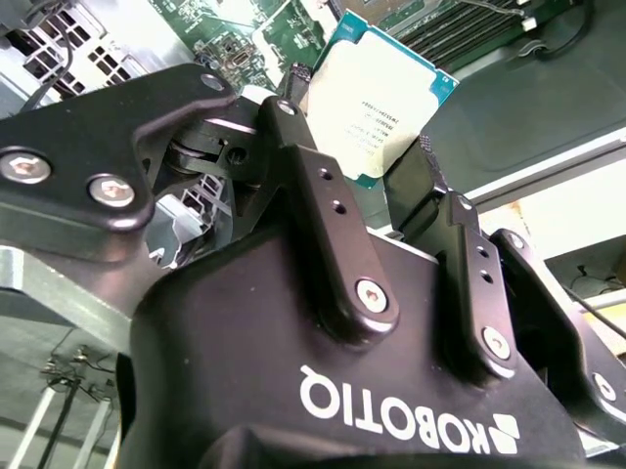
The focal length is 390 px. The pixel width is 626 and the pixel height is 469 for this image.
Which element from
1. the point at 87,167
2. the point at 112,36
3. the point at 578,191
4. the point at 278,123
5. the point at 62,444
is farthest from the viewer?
the point at 62,444

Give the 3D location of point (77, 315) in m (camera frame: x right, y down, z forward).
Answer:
(-0.038, 0.013, 0.063)

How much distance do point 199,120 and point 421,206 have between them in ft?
0.23

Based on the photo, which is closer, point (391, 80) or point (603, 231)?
point (391, 80)

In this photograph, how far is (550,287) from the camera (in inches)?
3.86

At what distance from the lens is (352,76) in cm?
12.6

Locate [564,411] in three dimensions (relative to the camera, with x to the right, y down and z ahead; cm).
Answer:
(4.8, 3.4, 7.4)

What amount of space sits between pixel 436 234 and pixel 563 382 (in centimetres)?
4.3

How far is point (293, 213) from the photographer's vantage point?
0.251 feet

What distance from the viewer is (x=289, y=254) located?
2.72 inches

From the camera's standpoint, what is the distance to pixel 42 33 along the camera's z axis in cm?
27.1

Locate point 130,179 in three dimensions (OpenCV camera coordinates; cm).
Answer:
(-3.0, -0.9, 6.3)

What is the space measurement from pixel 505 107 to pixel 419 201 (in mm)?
187

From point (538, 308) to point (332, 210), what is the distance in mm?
61

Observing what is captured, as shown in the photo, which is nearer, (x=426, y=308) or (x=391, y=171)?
(x=426, y=308)

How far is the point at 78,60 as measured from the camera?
291mm

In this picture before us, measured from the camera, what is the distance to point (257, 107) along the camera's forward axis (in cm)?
10.7

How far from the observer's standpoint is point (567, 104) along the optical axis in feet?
0.76

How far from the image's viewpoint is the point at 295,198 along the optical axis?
7.7 centimetres

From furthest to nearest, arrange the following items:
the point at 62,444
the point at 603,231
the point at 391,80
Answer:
1. the point at 62,444
2. the point at 603,231
3. the point at 391,80

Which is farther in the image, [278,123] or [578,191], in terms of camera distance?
[578,191]

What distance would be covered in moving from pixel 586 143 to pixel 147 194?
21.6cm
